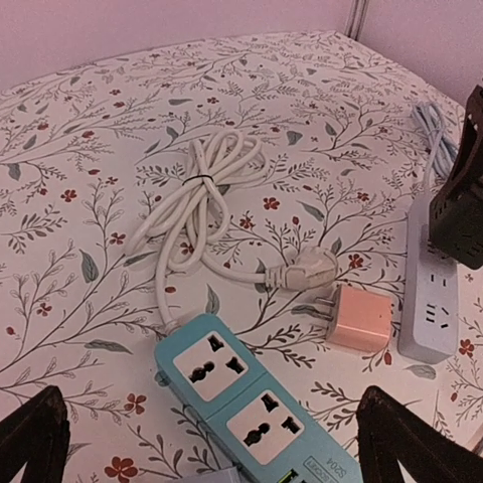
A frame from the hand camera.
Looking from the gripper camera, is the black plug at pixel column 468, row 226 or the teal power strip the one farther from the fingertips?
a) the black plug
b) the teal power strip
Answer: a
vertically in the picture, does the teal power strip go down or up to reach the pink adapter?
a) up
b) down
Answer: a
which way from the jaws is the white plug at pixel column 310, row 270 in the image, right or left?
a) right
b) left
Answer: a
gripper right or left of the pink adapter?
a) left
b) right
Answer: a
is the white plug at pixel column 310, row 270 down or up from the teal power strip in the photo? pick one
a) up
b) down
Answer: a
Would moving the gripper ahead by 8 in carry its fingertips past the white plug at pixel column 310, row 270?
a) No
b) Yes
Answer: b
